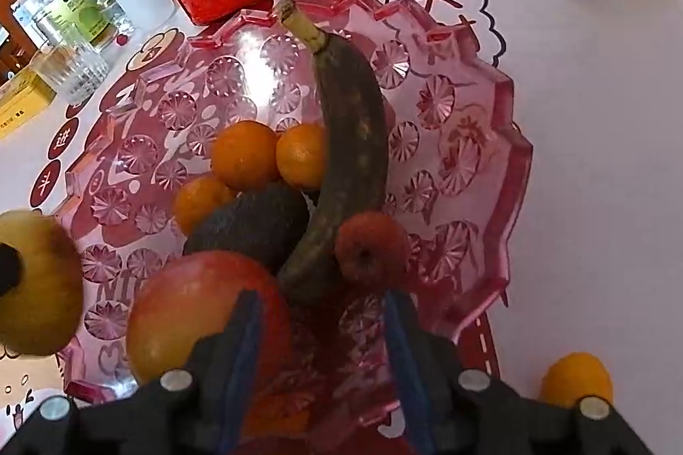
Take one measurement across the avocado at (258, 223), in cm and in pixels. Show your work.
Actual size ≈ 4.8 cm
Endpoints: (211, 213), (303, 233)
Apparent size = √((303 − 211)² + (233 − 213)²) = 94 px
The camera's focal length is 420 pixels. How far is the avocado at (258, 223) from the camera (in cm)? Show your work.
Distance from the camera = focal length × actual size ÷ apparent size = 420 × 4.8 ÷ 94 = 21.4 cm
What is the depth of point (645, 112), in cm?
20.1
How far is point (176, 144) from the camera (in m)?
0.286
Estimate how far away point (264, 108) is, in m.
0.286
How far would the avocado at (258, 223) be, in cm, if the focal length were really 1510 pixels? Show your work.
Distance from the camera = focal length × actual size ÷ apparent size = 1510 × 4.8 ÷ 94 = 77.1 cm
